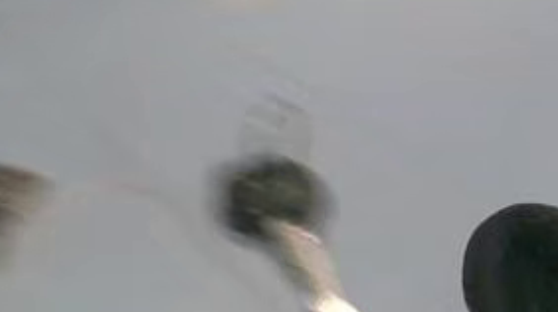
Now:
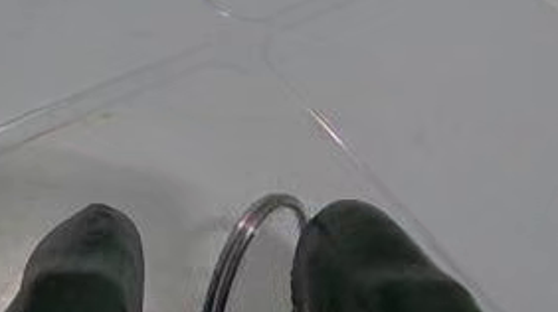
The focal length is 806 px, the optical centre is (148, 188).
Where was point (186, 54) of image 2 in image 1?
[358, 129]
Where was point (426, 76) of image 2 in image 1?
[484, 131]
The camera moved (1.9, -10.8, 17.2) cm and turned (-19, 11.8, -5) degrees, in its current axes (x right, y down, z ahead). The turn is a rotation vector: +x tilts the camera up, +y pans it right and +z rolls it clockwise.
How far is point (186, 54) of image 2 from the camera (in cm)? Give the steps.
Same point in image 1: (358, 129)
Lens distortion: small
Without the rotation = (358, 129) rotated by (19, -11.8, 5) degrees = (212, -138)
Shift in y = -138 - 54 = -192 px
Pixels from centre = -138 - 188 = -326 px
Depth = (focal length * move down - pixels from centre * move ahead) / shift = (806 * (-10.8) - (-326) * 17.2) / (-192) = (-8704.8 - (-5607.2)) / (-192) = -3097.6 / (-192) = 16.1 cm
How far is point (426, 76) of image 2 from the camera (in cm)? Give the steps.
Same point in image 1: (484, 131)
Lens distortion: small
Without the rotation = (484, 131) rotated by (19, -11.8, 5) degrees = (334, -118)
Shift in y = -118 - 76 = -194 px
Pixels from centre = -118 - 188 = -306 px
Depth = (focal length * move down - pixels from centre * move ahead) / shift = (806 * (-10.8) - (-306) * 17.2) / (-194) = (-8704.8 - (-5263.2)) / (-194) = -3441.6 / (-194) = 17.7 cm
